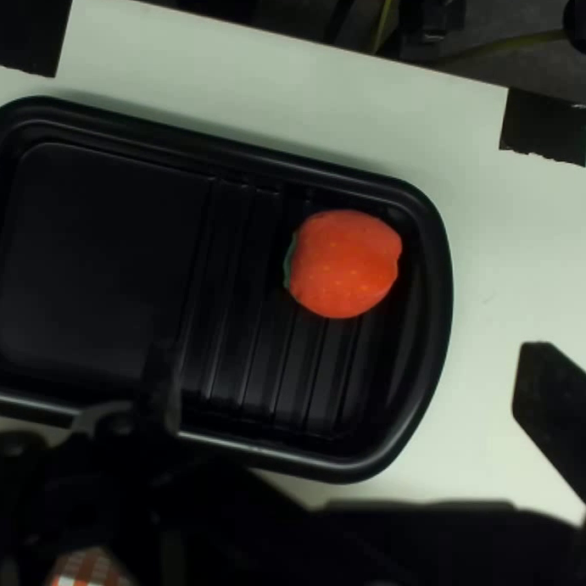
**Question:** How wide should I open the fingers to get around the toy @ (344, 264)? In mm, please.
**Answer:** 52 mm

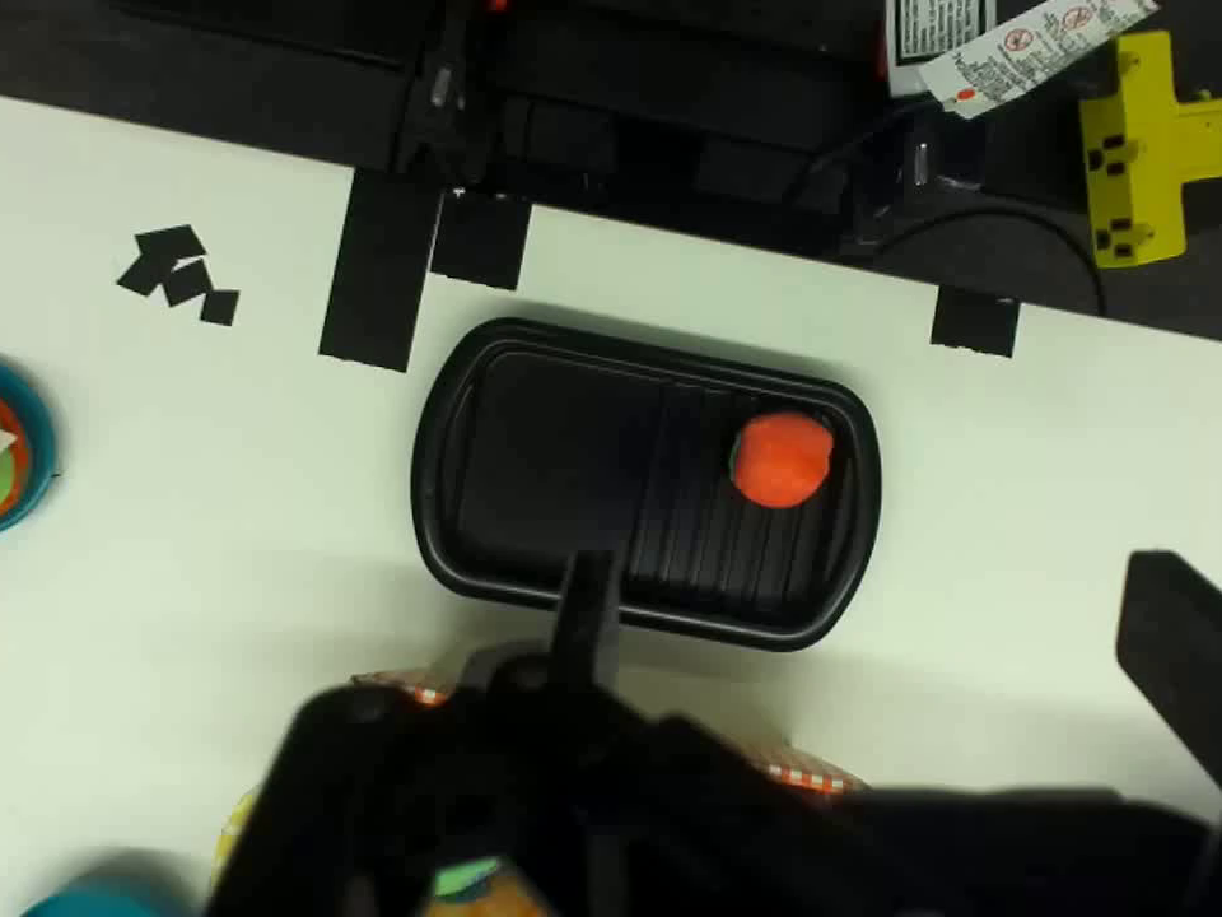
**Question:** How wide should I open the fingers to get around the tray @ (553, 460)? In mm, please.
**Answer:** 148 mm

